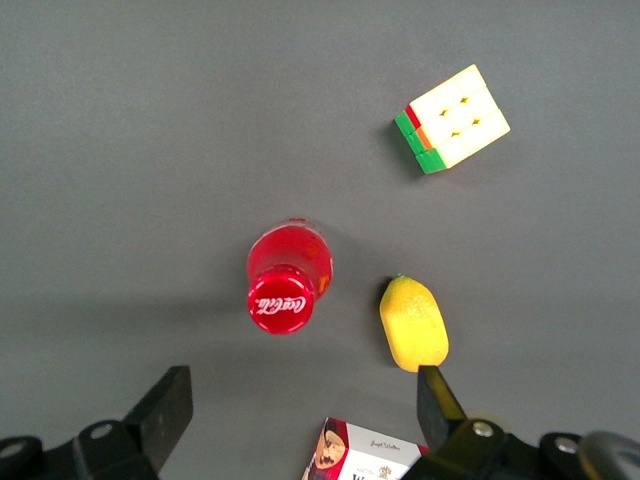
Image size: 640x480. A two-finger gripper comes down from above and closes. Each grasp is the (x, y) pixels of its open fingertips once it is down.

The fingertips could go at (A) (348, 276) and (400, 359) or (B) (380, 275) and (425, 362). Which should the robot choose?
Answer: B

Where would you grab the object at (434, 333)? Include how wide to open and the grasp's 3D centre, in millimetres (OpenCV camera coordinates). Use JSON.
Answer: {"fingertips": [[370, 328], [444, 306]], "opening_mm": 66, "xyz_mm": [70, 66, 329]}

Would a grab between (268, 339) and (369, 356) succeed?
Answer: No

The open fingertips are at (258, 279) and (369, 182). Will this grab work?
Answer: No

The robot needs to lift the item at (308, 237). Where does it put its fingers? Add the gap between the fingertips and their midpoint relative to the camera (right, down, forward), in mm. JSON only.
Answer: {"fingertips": [[235, 256], [338, 283]], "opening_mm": 51, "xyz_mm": [-18, 14, 184]}

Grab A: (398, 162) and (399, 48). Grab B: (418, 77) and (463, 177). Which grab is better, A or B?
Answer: B

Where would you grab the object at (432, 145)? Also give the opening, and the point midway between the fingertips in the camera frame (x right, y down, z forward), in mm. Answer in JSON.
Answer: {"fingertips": [[410, 89], [479, 158]], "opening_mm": 80, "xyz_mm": [97, -93, 308]}

